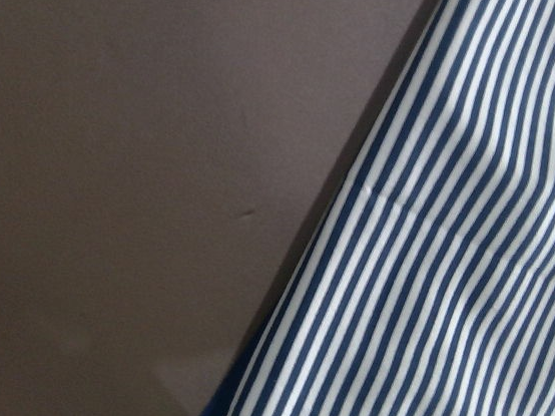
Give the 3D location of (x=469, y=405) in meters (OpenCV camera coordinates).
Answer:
(0.067, 0.069, 0.164)

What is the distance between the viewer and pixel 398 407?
157 mm

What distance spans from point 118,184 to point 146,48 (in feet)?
0.130

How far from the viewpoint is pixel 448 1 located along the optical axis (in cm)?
14.8

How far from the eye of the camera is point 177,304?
5.56 inches

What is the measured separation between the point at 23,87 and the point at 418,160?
0.118m

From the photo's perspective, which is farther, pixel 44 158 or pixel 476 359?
pixel 476 359

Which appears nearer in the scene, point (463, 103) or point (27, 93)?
point (27, 93)

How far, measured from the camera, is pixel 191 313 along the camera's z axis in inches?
5.61

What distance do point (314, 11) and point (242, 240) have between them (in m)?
0.073

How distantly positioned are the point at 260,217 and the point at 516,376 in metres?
0.113

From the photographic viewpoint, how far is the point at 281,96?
0.142 meters

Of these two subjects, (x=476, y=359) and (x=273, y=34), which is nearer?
(x=273, y=34)

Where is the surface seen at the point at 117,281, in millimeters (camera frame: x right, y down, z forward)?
(-47, 21, 137)

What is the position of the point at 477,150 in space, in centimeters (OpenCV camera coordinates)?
(6.5, -1.9, 15.2)

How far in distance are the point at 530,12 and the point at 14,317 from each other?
188 mm

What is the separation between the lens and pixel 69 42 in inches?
5.03

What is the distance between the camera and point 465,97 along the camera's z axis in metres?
0.150

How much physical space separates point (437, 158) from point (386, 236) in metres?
0.030

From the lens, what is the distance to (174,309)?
14.1 cm

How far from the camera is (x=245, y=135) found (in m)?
0.141
